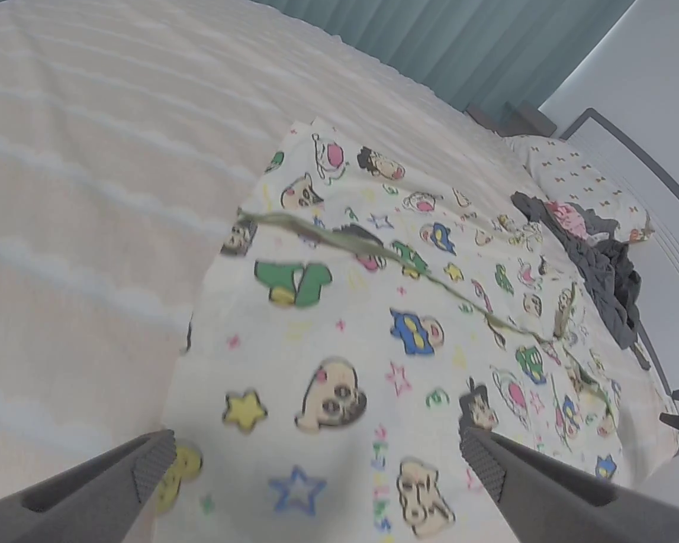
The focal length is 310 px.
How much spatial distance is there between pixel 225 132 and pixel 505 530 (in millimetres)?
428

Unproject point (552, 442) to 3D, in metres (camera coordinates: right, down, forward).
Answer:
(0.216, 0.167, 0.246)

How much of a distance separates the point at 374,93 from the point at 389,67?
1.963 ft

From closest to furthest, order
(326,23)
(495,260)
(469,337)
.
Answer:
1. (469,337)
2. (495,260)
3. (326,23)

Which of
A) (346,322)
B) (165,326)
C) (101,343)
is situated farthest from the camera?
(346,322)

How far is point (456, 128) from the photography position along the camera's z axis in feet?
2.960

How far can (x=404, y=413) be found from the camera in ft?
0.609

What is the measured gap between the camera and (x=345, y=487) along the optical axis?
0.462ft

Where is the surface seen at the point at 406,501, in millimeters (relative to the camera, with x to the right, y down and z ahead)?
(41, 134, 151)

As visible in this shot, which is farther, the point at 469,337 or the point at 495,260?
the point at 495,260

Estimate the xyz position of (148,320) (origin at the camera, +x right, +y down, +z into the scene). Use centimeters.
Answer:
(-10.2, 2.6, 14.5)

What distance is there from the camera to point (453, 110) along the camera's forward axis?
46.10 inches

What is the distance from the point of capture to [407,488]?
0.156 meters

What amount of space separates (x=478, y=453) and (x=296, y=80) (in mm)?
549

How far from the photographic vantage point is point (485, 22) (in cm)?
118.4

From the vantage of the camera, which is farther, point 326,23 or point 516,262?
point 326,23

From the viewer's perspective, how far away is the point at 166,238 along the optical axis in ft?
0.599

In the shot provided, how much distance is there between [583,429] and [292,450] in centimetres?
36.1

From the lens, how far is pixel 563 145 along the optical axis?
1.202 metres

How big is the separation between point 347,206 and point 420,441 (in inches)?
8.18

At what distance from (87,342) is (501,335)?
34.8 centimetres

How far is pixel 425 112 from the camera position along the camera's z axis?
0.797m
